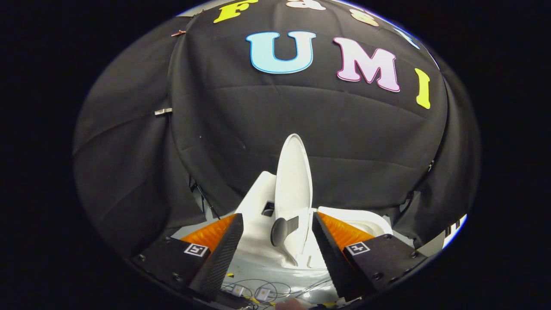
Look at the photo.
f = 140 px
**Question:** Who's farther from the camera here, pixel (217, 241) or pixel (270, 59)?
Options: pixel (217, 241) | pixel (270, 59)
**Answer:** pixel (270, 59)

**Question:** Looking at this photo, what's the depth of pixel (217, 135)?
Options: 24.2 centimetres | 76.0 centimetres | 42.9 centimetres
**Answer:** 76.0 centimetres

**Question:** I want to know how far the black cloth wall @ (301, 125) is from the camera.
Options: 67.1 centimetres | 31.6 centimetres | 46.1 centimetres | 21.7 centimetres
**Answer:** 67.1 centimetres

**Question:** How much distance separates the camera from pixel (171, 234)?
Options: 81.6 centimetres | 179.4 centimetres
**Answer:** 81.6 centimetres

